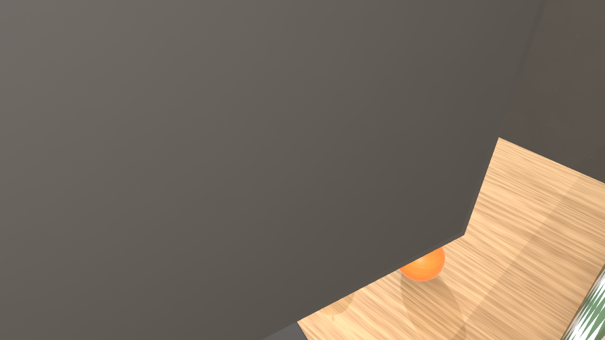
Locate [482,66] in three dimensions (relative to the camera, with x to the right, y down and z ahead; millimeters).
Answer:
(139, -80, 337)

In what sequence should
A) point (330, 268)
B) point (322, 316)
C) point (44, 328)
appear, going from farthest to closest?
point (322, 316) → point (330, 268) → point (44, 328)

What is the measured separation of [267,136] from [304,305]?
20.7 centimetres

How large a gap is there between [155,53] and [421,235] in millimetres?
334

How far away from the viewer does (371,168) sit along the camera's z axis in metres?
0.340

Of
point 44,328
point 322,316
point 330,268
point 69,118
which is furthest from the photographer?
point 322,316

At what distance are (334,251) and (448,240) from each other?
173 mm

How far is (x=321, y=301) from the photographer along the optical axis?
422mm

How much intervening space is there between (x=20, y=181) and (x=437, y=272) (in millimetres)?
491

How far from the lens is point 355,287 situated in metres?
0.443

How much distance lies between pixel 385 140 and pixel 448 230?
7.71 inches

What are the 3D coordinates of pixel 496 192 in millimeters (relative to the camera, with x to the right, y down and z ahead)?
(325, 38, 731)

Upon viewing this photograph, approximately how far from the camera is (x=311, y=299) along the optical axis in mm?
410

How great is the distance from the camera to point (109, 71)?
7.81 inches

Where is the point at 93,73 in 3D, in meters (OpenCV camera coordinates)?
(-0.093, -0.043, 0.195)

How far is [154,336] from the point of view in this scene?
324mm

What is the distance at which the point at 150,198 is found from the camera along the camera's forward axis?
9.85 inches

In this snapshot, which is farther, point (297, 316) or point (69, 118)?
point (297, 316)

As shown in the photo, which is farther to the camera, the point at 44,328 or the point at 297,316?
the point at 297,316

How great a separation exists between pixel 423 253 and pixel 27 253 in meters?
0.373

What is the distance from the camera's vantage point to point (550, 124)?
2.945ft

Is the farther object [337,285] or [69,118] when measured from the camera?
[337,285]

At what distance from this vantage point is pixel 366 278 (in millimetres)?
442
